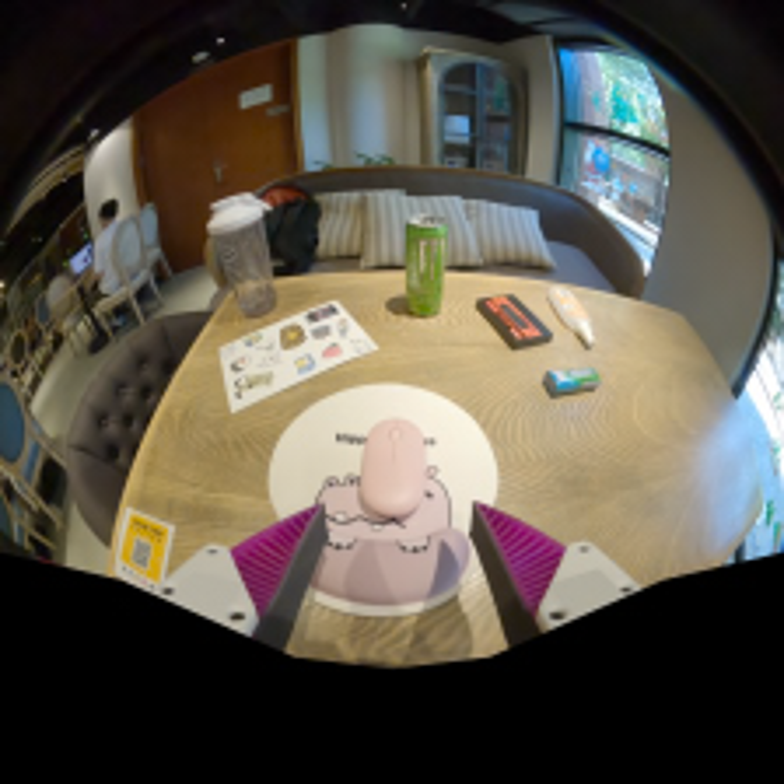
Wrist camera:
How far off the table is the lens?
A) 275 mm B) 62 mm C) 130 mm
A
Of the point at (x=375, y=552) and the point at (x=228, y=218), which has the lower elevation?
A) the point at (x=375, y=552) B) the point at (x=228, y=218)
A
